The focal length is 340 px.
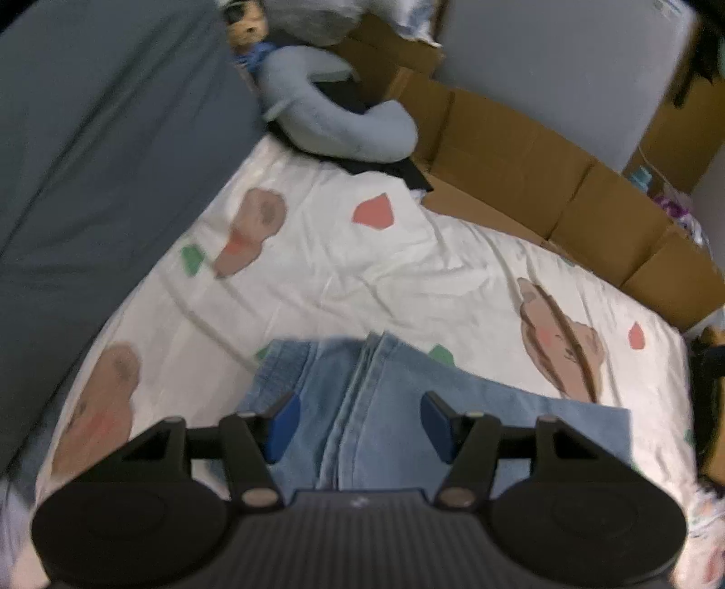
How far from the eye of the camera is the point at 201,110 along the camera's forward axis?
13.20 inches

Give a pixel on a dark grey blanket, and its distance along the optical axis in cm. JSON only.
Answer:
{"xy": [91, 158], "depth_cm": 24.8}

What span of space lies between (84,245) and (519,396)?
1.759ft

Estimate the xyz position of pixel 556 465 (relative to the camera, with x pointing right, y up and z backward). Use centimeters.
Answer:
(4.8, -3.6, -6.6)

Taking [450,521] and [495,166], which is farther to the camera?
[495,166]

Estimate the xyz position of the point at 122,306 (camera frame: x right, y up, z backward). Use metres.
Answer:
(-0.324, 0.016, -0.383)

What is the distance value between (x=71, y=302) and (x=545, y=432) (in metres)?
0.43

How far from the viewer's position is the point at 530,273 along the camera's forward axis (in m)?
0.51

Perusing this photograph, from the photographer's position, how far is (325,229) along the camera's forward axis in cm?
44.7

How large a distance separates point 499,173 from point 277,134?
0.40m

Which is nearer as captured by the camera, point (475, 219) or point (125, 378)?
point (125, 378)

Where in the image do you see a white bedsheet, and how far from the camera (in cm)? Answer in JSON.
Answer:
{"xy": [362, 276], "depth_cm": 44.1}

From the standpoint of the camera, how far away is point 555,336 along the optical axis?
0.44m

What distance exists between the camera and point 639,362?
44.0 cm

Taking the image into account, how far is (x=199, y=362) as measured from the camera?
361 mm

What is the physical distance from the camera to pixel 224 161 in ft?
1.30

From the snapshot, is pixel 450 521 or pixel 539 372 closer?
pixel 450 521

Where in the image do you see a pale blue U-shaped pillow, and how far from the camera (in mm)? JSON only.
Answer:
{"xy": [326, 122], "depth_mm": 419}

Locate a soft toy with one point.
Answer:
[247, 27]

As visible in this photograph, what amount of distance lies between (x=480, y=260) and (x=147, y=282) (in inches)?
19.70

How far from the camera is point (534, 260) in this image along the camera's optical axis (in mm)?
528
